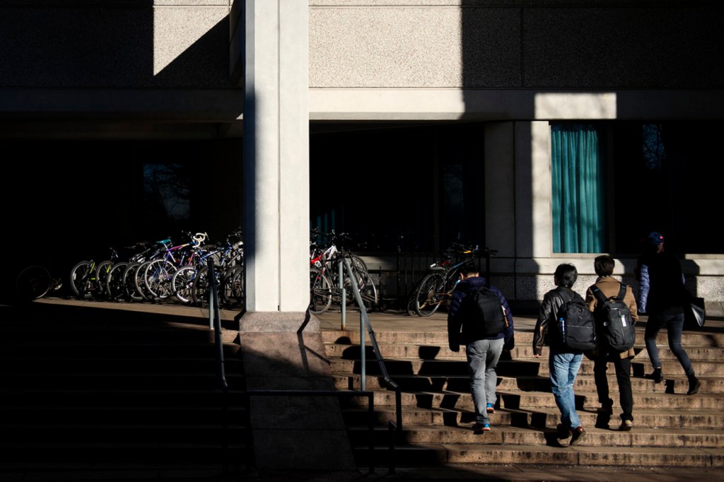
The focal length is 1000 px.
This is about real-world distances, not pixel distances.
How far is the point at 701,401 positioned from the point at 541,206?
18.2 feet

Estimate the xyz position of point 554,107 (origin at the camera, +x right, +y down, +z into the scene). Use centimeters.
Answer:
(299, -208, 1552)

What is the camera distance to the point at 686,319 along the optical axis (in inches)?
417

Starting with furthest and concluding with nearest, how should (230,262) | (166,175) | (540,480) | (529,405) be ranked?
(166,175), (230,262), (529,405), (540,480)

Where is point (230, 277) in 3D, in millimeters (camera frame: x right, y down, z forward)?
(-1910, 530, 14547)

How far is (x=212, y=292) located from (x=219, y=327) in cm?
133

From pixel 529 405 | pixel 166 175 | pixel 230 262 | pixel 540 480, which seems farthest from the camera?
pixel 166 175

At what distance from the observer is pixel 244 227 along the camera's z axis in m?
11.7

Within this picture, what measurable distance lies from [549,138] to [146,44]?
6.39m

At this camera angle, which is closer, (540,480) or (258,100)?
(540,480)

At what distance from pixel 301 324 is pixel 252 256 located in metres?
1.00

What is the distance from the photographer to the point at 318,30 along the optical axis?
1551 centimetres

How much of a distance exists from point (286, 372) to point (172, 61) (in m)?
6.88

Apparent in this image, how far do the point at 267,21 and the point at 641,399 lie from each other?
5956 mm

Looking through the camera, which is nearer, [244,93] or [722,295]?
[244,93]

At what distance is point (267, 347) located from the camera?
35.3 feet

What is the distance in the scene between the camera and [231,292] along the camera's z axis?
47.8 feet

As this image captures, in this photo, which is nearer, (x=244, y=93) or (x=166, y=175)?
(x=244, y=93)

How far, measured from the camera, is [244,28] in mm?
11773

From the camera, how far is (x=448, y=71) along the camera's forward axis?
50.8 feet

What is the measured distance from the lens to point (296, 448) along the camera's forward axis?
28.8 feet

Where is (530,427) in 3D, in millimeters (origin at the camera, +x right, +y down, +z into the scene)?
(1635, 1813, 9688)

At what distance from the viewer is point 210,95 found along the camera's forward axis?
15.3 m
